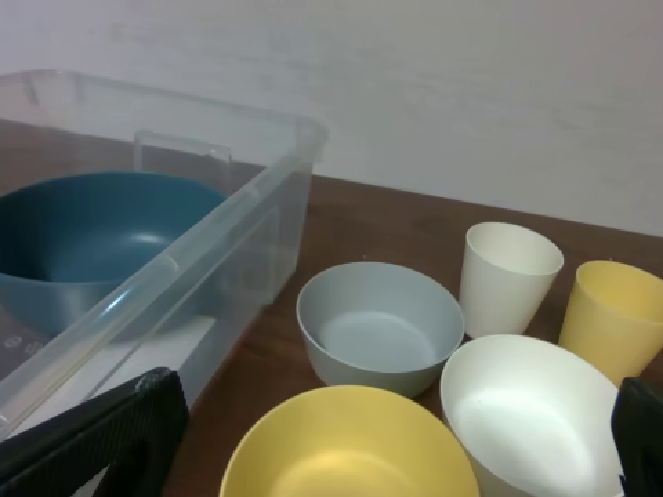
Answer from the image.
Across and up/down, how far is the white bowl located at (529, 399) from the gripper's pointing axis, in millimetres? The alignment correction needed for the white bowl located at (529, 399) in the end effector's frame is 97 mm to the right and 160 mm down.
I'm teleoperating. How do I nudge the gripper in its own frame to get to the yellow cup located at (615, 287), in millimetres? The hand-frame displacement from the fingertips to the yellow cup located at (615, 287) is 175 mm to the right, 105 mm down and 238 mm forward.
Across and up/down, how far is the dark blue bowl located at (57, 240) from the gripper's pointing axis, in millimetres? It's 265 mm to the left and 70 mm down.
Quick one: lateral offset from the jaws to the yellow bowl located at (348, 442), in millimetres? Roughly 26 mm to the left.
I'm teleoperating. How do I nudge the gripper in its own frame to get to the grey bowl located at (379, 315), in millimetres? In the gripper's frame, the offset from the fingertips to the grey bowl located at (379, 315) is 13 mm to the left, 140 mm down and 250 mm forward.
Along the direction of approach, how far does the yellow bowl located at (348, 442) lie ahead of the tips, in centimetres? Close to 11.9 cm.
